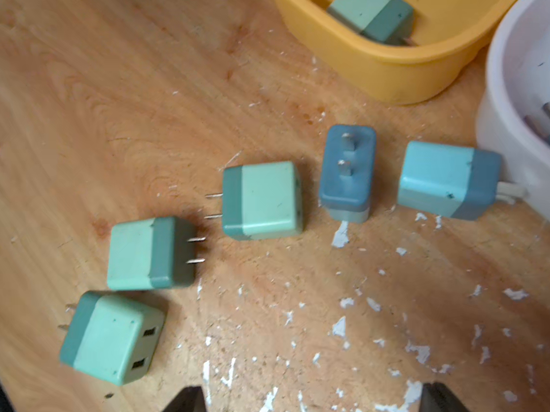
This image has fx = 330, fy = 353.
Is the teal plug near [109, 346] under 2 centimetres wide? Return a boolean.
False
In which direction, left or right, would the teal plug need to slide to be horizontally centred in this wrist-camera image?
Right
